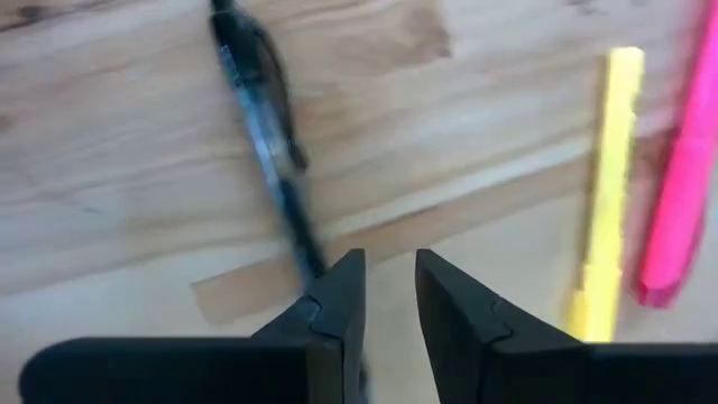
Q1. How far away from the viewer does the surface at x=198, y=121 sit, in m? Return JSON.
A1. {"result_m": 0.100}

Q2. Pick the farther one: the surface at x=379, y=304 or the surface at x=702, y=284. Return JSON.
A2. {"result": "surface at x=702, y=284"}

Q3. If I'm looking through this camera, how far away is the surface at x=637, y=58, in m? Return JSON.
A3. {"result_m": 0.118}

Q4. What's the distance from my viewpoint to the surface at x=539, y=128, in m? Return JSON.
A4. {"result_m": 0.120}

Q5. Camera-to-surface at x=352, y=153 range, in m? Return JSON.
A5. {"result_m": 0.110}

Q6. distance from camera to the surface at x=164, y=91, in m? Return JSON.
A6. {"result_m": 0.097}

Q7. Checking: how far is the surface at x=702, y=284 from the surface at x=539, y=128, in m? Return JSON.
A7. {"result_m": 0.106}

